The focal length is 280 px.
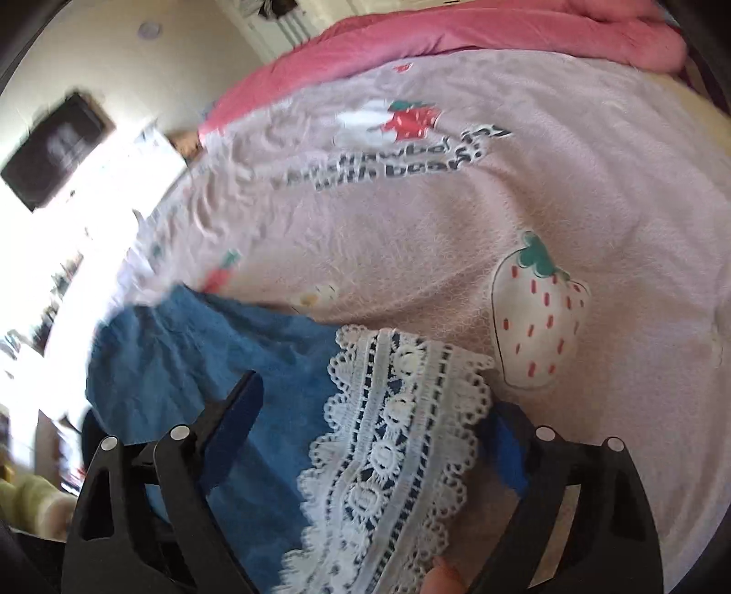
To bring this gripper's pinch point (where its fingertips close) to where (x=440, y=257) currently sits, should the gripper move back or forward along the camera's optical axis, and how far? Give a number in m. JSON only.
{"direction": "forward", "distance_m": 0.031}

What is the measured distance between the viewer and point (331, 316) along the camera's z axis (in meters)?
0.173

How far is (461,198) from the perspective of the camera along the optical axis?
0.177m

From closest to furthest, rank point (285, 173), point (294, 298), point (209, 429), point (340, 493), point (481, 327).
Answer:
point (209, 429), point (340, 493), point (481, 327), point (294, 298), point (285, 173)

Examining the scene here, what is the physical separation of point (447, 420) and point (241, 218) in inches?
12.97

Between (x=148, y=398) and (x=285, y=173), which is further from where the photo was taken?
(x=285, y=173)

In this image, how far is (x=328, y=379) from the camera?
124 millimetres

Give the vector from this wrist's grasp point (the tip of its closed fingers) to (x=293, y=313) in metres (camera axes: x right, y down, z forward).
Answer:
(-0.049, -0.028, 0.061)

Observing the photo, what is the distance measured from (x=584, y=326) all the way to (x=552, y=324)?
1.9cm

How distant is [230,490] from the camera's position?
5.15 inches

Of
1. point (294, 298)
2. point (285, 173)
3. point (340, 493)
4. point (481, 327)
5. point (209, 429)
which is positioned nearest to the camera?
point (209, 429)

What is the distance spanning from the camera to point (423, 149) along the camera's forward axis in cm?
23.1

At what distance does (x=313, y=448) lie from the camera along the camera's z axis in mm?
114

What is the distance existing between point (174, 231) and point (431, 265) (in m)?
0.505

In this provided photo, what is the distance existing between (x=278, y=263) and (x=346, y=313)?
0.329 feet

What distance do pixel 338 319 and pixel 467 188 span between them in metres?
0.128

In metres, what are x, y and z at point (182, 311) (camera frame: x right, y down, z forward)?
(-0.172, 0.010, 0.227)

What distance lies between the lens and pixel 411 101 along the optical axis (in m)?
0.289

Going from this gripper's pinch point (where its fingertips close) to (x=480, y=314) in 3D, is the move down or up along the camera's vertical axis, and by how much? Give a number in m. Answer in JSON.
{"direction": "up", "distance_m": 0.030}

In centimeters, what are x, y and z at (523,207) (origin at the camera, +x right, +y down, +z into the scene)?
(10.0, -5.9, 14.7)

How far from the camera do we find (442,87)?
0.931 feet

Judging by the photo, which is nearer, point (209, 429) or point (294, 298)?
point (209, 429)

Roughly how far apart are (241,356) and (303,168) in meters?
0.248

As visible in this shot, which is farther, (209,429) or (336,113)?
(336,113)

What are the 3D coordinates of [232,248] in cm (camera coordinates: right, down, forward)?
(-15.0, -6.1, 29.5)

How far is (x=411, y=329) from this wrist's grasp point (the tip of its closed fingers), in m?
0.034

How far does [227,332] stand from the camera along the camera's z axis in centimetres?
17.7
